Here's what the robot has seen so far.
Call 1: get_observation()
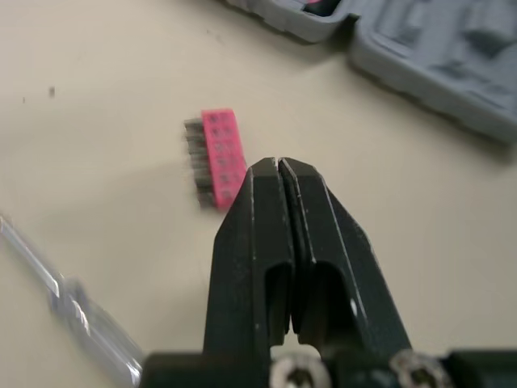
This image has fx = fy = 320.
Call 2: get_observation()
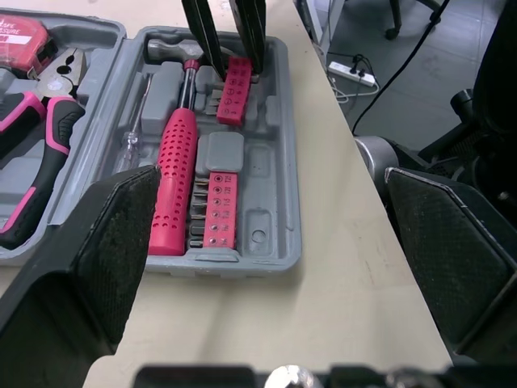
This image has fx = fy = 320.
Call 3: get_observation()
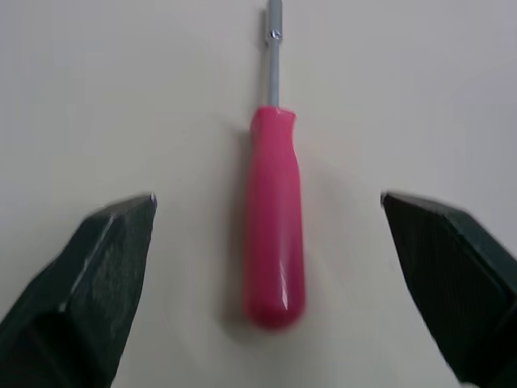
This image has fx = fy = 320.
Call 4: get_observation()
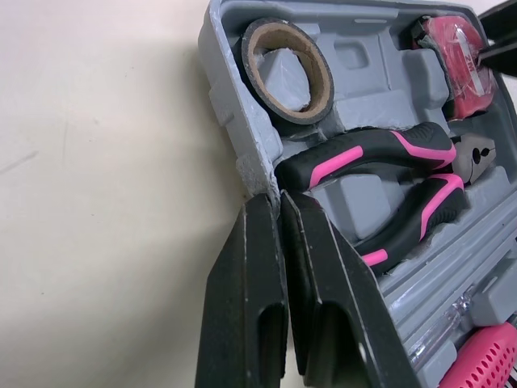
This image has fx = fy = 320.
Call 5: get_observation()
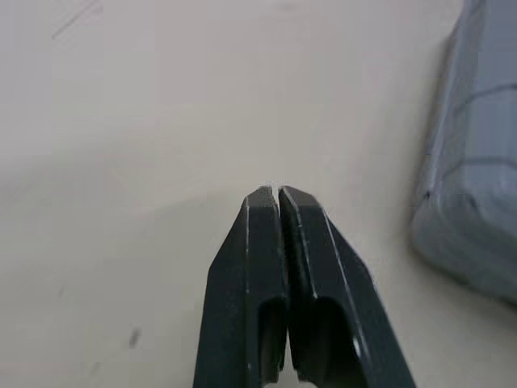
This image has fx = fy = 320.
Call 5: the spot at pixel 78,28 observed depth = 20.7 cm
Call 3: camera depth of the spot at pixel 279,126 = 12.2 cm
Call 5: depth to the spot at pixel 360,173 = 13.8 cm
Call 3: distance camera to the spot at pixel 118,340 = 6.8 cm
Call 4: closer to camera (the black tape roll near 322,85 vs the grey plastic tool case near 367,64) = the black tape roll
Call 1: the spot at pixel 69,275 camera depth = 14.7 cm
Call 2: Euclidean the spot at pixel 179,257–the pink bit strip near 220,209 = 3.5 cm
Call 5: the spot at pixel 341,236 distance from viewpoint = 6.9 cm
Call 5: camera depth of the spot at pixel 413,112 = 15.8 cm
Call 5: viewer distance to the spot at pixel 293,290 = 6.4 cm
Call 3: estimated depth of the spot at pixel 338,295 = 11.0 cm
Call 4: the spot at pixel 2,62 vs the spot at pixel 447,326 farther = the spot at pixel 447,326
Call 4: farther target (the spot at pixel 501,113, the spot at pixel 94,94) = the spot at pixel 501,113
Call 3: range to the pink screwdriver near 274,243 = 10.2 cm
